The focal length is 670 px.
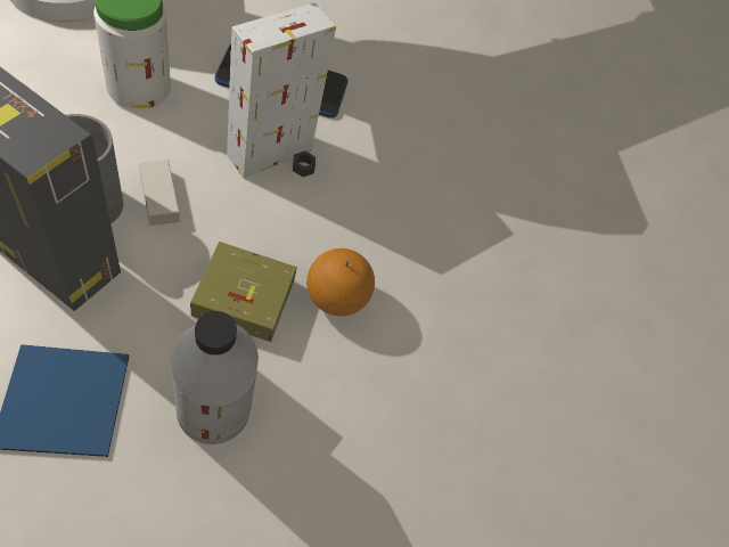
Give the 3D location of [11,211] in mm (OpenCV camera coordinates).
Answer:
(-293, -52, 560)

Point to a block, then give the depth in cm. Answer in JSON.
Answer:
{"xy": [160, 193], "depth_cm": 72.4}

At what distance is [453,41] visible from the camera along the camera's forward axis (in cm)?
98.3

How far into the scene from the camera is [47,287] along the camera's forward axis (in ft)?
2.164

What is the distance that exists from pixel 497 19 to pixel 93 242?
0.710 m

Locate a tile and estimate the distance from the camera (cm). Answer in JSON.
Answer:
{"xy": [62, 401], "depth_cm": 60.8}

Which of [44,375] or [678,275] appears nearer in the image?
[44,375]

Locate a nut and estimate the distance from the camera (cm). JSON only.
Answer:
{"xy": [304, 158], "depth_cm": 80.6}

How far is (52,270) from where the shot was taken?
0.606 metres

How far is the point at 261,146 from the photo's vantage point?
29.57 inches

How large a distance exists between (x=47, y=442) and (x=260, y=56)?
397mm

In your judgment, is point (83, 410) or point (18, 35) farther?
point (18, 35)

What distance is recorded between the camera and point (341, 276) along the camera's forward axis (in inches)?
26.17

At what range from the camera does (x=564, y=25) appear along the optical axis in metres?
1.056

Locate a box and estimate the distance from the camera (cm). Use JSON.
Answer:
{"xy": [245, 290], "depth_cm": 67.4}

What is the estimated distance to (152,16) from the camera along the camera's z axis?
704mm

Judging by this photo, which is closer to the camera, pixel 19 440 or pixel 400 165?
pixel 19 440

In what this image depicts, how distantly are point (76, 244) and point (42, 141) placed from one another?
11.4 centimetres

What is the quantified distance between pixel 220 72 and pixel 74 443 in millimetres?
483

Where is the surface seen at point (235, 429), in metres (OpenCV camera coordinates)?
(-0.116, 0.140, 0.605)

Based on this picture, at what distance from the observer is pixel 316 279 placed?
2.205 feet
